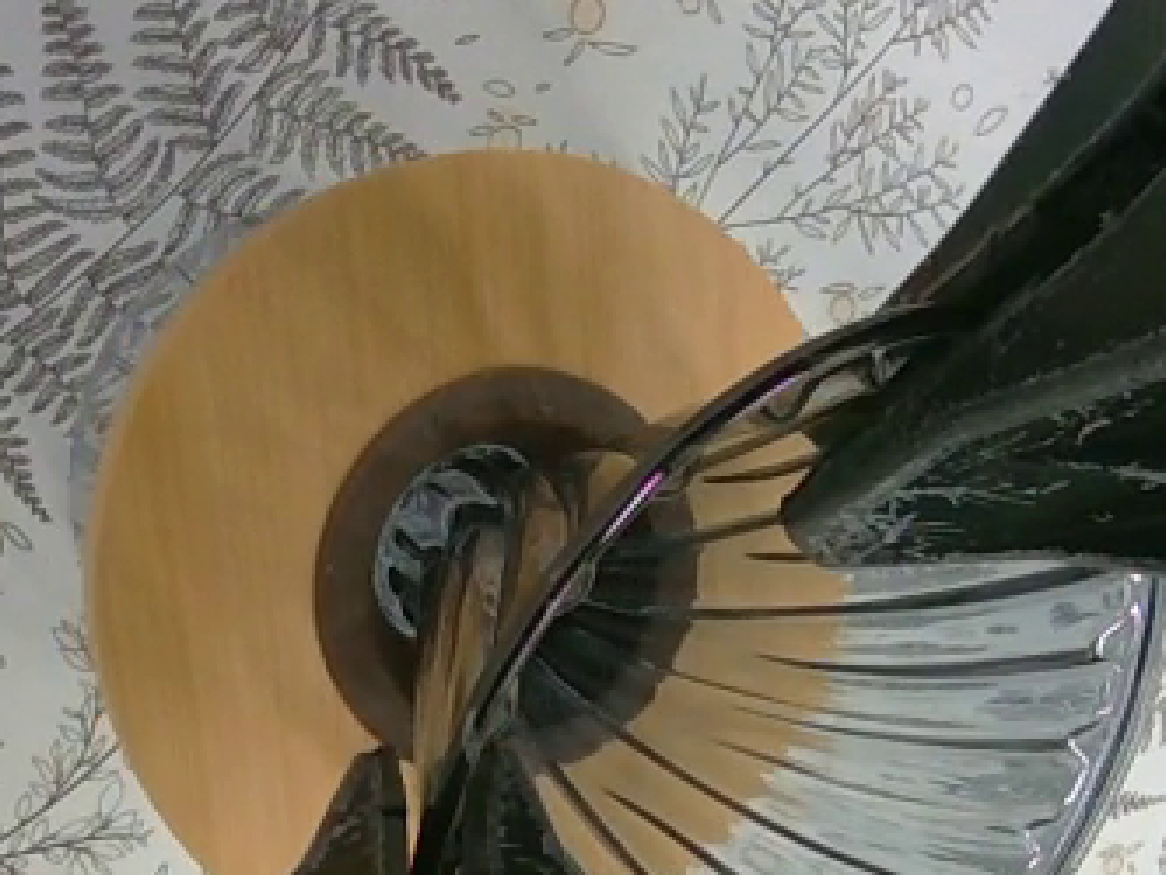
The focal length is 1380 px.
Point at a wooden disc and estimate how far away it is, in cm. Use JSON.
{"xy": [425, 285], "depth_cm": 18.6}
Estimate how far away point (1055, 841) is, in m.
0.21
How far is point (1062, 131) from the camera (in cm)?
11.9
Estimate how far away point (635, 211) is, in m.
0.19
